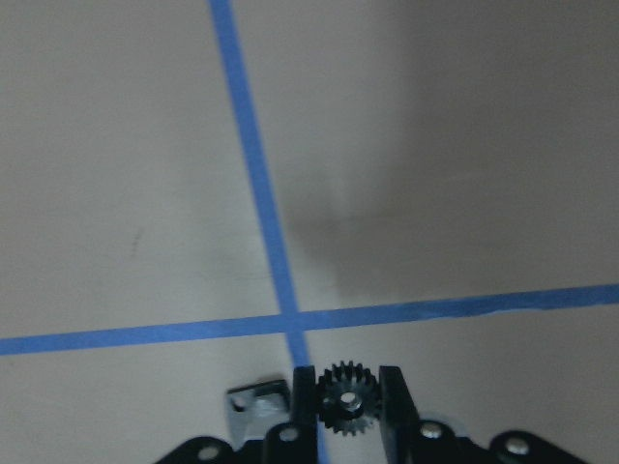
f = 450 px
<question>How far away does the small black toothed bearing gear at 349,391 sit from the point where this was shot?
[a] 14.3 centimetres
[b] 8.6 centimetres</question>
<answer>a</answer>
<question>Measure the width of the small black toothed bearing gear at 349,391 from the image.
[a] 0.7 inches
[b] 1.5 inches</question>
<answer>a</answer>
